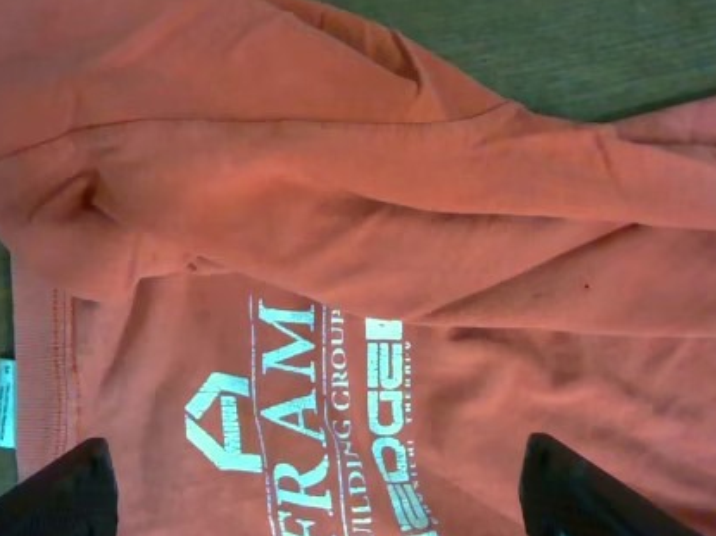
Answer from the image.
Operator: How far do I shift left or right to line up with the T-shirt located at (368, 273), in cm? Format: JSON Positive means right.
Robot: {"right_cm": 1.8}
Operator: What's the left-right separation from the fingertips to the white care label located at (4, 397), in cm? Format: JSON Use signs: + is right.
Robot: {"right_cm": -12.4}
